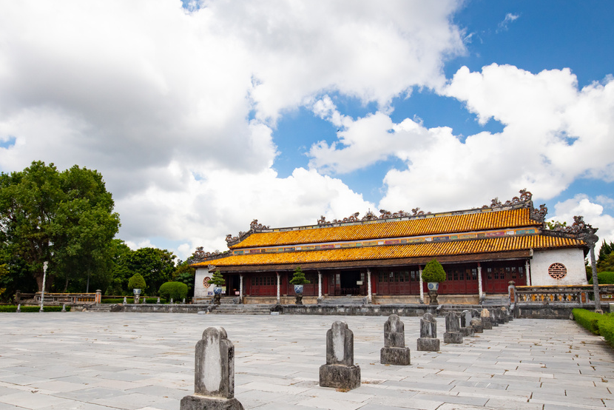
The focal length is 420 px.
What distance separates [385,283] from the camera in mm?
37798

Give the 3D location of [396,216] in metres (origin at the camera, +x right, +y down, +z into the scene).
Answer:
(8.96, 1.23, 43.79)

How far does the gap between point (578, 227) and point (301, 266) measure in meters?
21.9

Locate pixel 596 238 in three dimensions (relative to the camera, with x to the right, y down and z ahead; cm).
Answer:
(1313, 158, 2051)

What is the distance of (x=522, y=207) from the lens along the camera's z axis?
128 ft

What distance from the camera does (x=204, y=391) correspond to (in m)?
4.04

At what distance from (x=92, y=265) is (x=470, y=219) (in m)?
35.8

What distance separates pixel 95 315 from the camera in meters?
28.7

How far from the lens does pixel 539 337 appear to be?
1392 cm

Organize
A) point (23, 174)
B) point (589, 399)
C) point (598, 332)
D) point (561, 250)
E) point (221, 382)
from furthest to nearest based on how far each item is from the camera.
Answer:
point (23, 174) > point (561, 250) > point (598, 332) > point (589, 399) > point (221, 382)

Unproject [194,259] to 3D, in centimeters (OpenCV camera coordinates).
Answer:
(-1260, 614, 4635)

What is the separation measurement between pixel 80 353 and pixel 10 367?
2.11 meters

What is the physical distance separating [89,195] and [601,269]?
5806 cm

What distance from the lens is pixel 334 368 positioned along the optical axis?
6.12m

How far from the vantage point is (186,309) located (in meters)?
33.9

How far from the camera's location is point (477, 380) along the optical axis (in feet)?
22.8

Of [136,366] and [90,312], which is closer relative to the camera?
[136,366]

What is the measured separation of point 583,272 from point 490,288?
6.21 m

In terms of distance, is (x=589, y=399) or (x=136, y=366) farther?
(x=136, y=366)

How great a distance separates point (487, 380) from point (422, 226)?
35.1 metres

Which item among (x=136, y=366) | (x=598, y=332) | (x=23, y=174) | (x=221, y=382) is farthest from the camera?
(x=23, y=174)

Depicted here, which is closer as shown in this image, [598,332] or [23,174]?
[598,332]

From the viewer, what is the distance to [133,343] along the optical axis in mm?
11512
